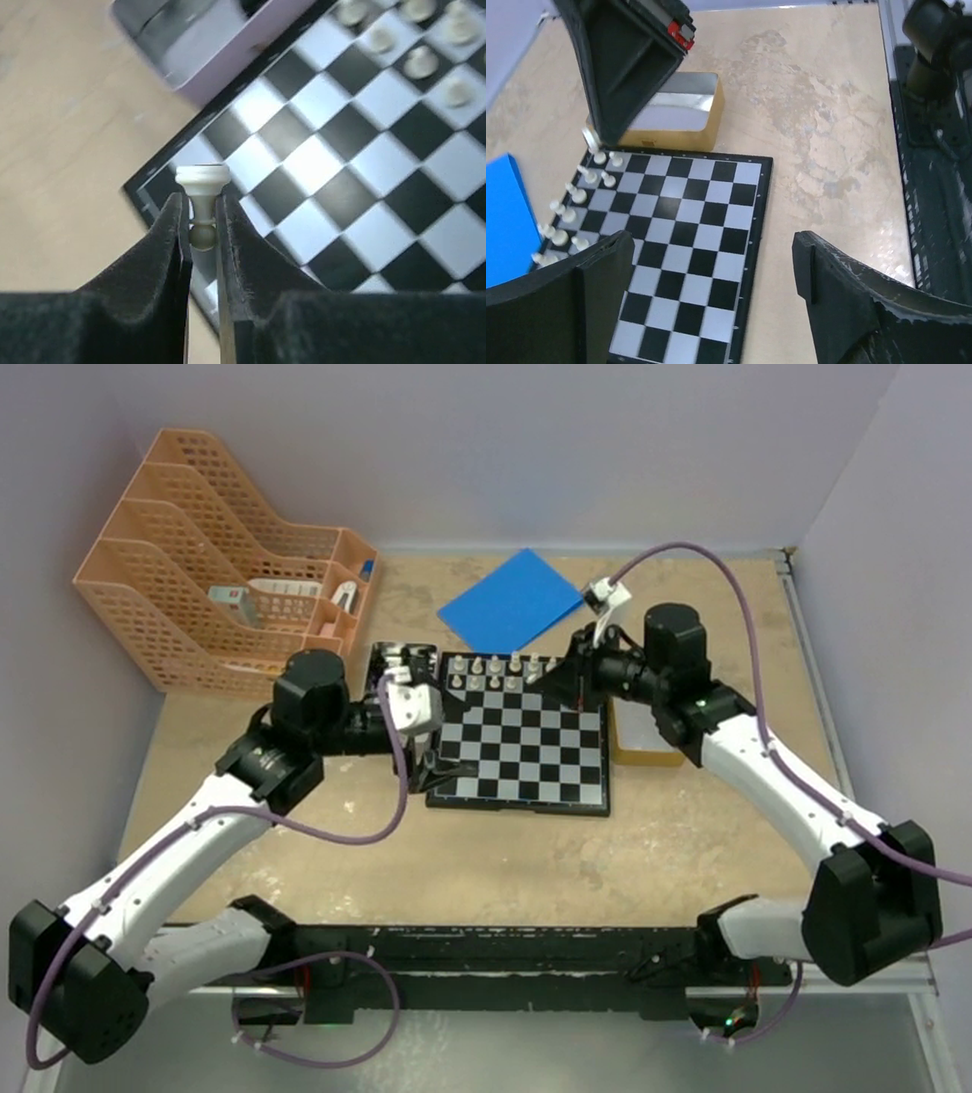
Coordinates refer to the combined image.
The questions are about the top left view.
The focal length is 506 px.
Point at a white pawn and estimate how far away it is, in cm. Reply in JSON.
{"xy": [202, 179], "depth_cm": 14.0}
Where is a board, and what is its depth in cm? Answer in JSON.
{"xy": [415, 167], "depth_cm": 31.1}
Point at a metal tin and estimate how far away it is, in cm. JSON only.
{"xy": [166, 49], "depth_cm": 44.0}
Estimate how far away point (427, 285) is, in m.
0.290
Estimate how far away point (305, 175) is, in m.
0.340
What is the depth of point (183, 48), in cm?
43.2
